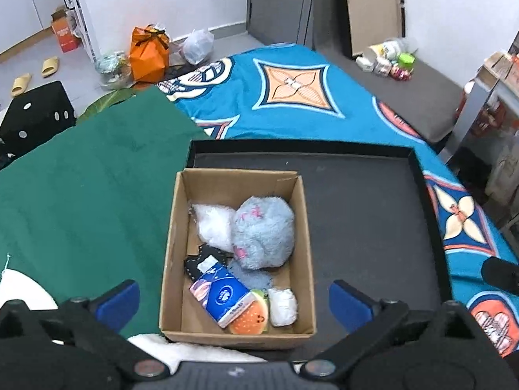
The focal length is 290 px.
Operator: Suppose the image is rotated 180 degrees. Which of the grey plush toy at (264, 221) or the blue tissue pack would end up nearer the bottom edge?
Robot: the grey plush toy
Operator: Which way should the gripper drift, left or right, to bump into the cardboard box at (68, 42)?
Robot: left
